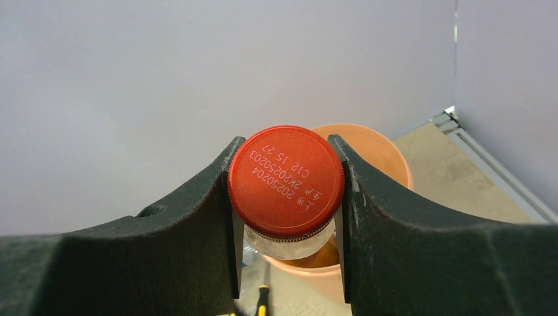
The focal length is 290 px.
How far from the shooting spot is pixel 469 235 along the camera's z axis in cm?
3.7

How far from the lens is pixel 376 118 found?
1.906 feet

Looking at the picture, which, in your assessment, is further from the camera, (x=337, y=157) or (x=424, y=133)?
(x=424, y=133)

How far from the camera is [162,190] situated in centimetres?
54.3

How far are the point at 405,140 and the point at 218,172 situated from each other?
2.002 feet

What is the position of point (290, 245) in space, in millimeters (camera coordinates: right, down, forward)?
(2, 31, 105)

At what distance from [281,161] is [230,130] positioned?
17.18 inches

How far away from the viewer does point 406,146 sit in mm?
639

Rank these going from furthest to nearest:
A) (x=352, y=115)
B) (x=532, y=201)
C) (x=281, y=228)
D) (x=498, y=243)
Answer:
(x=352, y=115)
(x=532, y=201)
(x=281, y=228)
(x=498, y=243)

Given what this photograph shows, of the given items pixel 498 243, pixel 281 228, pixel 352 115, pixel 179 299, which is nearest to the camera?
pixel 498 243

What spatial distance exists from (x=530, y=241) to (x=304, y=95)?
0.510 metres

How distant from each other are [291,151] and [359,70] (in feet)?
1.574

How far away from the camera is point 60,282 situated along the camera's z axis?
0.112 ft

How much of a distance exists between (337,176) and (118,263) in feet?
0.235

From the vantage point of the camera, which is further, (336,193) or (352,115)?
(352,115)

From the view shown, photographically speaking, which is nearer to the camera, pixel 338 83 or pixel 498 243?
pixel 498 243

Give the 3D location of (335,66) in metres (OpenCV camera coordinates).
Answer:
(0.094, -0.172, 0.517)

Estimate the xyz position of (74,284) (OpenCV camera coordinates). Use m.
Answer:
(-0.027, 0.016, 0.036)

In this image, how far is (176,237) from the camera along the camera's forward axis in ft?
0.202

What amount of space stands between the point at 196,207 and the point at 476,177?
56.0 cm

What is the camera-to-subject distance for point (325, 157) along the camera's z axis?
102 mm

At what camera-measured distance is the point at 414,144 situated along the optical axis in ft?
2.056

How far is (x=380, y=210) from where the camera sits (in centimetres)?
6.7
